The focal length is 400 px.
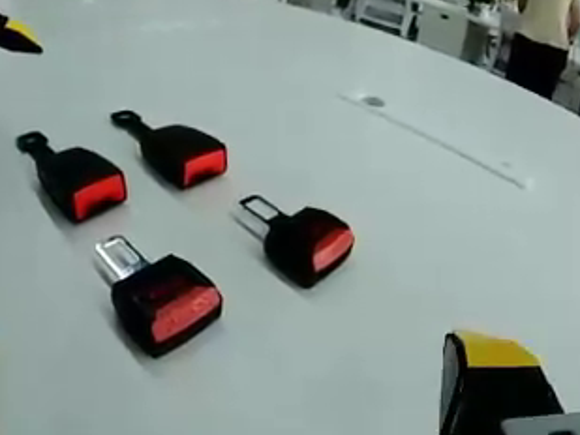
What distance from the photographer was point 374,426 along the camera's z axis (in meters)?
0.20

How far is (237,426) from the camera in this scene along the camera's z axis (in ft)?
0.61

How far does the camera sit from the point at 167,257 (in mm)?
235

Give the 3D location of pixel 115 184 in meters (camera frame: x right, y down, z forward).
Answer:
(-0.132, -0.024, 0.281)

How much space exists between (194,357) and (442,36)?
395.1 centimetres

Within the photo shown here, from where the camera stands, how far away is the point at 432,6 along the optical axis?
10.621ft

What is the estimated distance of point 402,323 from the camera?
26.6 centimetres

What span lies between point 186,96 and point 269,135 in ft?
0.45

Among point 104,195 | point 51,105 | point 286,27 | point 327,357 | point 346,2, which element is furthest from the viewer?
point 346,2

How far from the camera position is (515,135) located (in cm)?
68.2

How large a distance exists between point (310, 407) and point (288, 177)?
238 mm

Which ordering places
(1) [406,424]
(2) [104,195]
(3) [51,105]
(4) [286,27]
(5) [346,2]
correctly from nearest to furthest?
(1) [406,424] → (2) [104,195] → (3) [51,105] → (4) [286,27] → (5) [346,2]

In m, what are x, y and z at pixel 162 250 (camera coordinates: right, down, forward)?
(-0.090, 0.025, 0.275)

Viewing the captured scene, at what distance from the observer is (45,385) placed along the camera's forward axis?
0.17 metres

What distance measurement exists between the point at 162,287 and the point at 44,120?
0.31 m

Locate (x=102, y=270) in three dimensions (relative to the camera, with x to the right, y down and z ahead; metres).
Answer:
(-0.124, 0.039, 0.245)

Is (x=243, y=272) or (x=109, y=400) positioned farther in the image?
(x=243, y=272)

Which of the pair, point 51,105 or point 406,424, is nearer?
point 406,424

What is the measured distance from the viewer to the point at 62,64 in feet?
1.75

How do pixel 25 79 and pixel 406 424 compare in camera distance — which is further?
pixel 25 79

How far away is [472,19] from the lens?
9.823 feet

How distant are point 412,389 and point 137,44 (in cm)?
70.9

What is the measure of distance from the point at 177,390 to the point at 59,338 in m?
0.08
